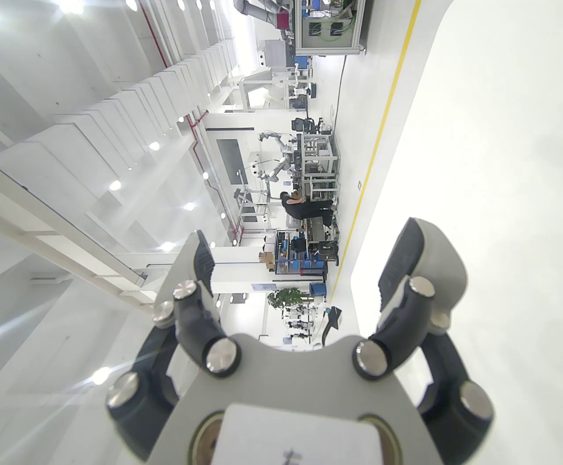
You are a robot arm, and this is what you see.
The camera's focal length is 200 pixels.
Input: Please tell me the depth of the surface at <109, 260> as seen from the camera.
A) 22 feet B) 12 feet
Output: B) 12 feet
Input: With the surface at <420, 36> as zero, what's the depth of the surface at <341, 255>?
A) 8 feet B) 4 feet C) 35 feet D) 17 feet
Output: A) 8 feet
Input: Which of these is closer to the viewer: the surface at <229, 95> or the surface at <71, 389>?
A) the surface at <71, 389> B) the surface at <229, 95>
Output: A) the surface at <71, 389>
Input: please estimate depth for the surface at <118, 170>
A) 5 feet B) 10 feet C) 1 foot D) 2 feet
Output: B) 10 feet
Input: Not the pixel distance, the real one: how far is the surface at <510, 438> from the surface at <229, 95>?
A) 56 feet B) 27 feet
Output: B) 27 feet
